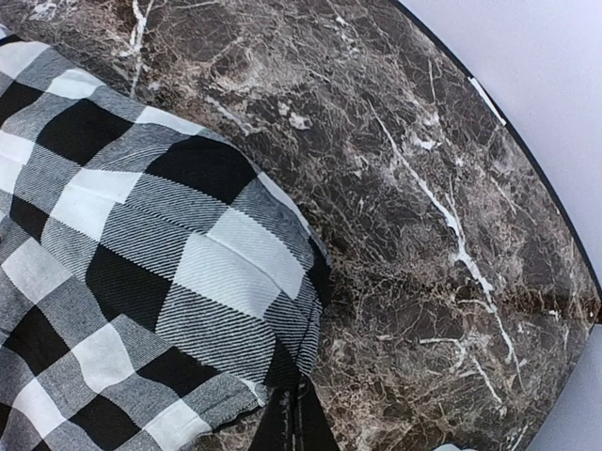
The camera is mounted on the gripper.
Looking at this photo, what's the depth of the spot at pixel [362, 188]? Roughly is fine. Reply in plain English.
The depth of the spot at pixel [362, 188] is 23 cm.
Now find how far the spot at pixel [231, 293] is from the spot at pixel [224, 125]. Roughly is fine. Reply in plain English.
The segment joining the spot at pixel [224, 125] and the spot at pixel [231, 293] has a length of 15 cm.
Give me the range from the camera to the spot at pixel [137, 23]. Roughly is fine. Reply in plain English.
From the lens, the spot at pixel [137, 23] is about 20 cm away.
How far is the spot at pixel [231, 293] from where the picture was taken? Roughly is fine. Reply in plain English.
The depth of the spot at pixel [231, 293] is 10 cm.
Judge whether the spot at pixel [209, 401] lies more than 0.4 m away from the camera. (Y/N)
N
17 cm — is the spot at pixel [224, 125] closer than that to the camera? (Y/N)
N
